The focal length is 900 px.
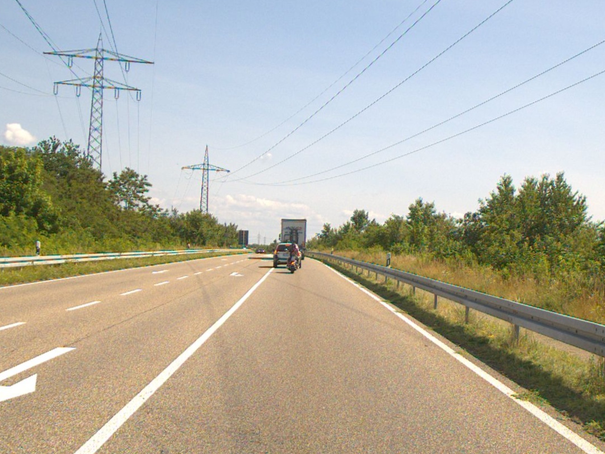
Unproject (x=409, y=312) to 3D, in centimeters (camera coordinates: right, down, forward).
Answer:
(245, 187, 2056)

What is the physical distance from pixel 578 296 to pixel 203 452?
16.9 metres

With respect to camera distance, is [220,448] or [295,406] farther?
[295,406]

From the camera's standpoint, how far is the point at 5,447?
21.9ft

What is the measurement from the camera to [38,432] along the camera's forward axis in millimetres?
7156

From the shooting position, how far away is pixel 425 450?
262 inches

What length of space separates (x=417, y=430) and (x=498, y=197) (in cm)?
6513

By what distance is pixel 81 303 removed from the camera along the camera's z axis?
22020mm

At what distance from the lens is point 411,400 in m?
8.88

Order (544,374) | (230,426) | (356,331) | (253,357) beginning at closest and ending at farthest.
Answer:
(230,426), (544,374), (253,357), (356,331)

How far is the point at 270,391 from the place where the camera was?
9198 mm

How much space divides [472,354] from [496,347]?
418mm

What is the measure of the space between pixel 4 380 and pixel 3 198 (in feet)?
147

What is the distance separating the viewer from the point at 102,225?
2984 inches

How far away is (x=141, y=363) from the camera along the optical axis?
11.4 metres

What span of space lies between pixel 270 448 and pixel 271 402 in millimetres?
1791

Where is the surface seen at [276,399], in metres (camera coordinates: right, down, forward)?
(-0.25, 1.59, 8.74)

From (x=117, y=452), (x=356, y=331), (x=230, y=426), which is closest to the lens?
(x=117, y=452)

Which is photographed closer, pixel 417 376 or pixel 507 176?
pixel 417 376

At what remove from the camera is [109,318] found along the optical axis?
706 inches

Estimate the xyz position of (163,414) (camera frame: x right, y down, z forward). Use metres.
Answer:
(-1.21, 1.56, 7.93)

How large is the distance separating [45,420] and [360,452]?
107 inches

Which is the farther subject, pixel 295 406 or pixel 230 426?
pixel 295 406
